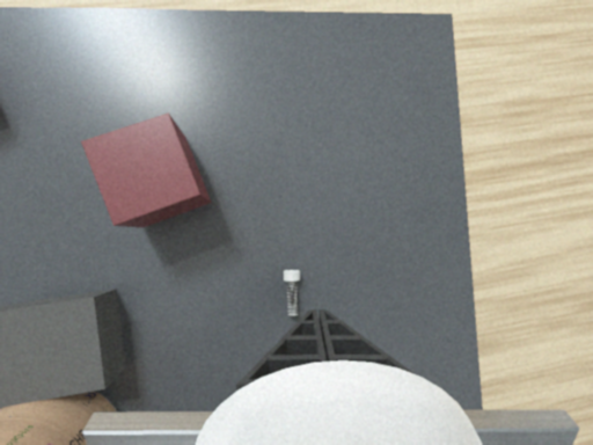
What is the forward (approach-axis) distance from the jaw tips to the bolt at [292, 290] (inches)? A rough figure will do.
2 inches from the fingertips.
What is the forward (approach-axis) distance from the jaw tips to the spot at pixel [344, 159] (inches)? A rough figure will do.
4 inches from the fingertips.
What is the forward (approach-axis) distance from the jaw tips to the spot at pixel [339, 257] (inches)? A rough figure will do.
3 inches from the fingertips.
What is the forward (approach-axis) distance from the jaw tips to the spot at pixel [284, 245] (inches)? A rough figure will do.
3 inches from the fingertips.
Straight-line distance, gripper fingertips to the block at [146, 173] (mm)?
97 millimetres in a straight line.
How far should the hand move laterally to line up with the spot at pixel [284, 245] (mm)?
14 millimetres left, approximately.
